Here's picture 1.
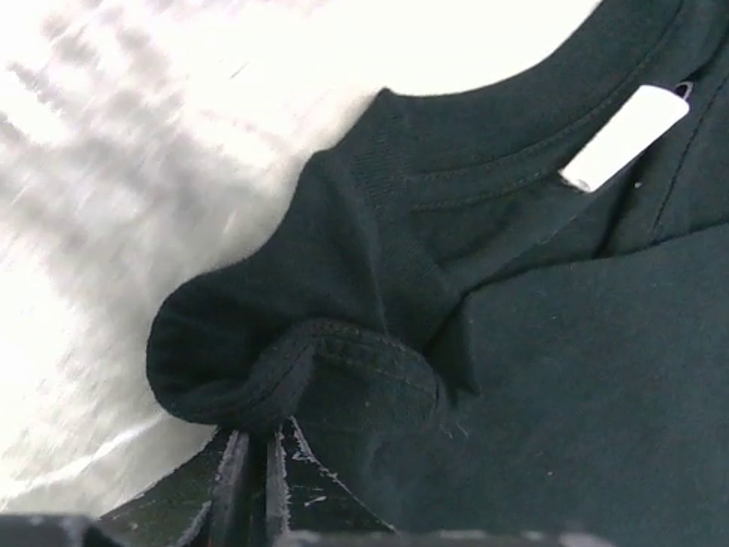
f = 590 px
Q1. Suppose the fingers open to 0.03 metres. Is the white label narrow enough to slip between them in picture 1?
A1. Yes

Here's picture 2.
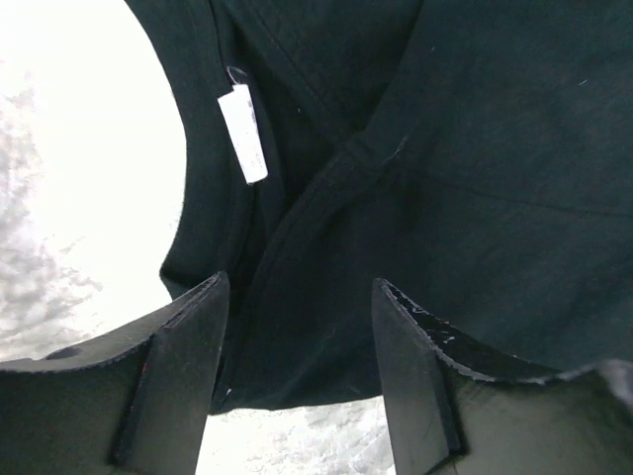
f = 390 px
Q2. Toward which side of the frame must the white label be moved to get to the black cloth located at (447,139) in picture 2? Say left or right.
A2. Right

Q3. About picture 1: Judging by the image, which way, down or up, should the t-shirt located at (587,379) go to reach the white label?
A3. Up

